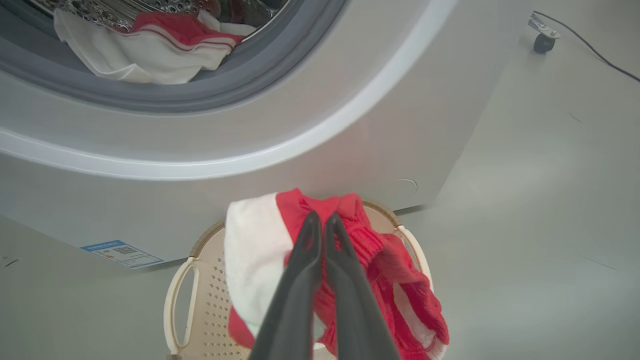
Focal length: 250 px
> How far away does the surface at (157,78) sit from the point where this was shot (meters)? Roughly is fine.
0.23
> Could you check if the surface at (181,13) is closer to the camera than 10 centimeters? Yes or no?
No
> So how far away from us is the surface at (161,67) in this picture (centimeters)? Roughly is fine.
23
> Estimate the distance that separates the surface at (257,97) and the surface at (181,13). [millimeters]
92
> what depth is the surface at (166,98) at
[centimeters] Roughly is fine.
25
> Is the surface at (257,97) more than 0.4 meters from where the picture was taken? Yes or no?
No
